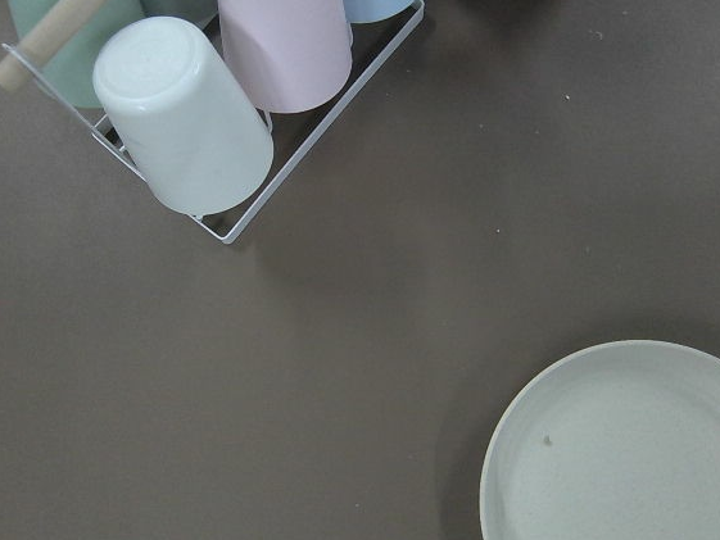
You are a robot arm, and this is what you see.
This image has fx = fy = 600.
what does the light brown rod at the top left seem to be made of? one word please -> wood
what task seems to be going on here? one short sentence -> it looks like dishes are being handled or put away, though nothing is being moved right now.
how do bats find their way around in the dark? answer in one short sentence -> many bats make high-pitched calls and listen for the echoes.
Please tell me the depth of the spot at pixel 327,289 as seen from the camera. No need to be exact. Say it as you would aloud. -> Forty-one centimetres
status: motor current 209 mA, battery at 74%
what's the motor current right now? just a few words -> it's 209 mA
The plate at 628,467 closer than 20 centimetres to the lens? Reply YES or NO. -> NO
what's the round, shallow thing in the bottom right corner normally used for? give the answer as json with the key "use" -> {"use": "serving or holding food"}
